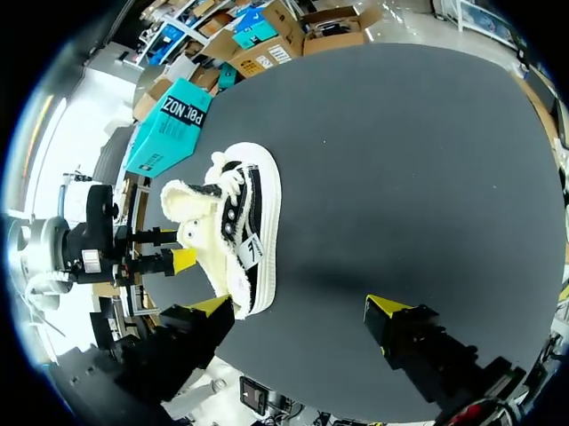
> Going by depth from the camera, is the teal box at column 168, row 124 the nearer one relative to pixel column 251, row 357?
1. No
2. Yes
1
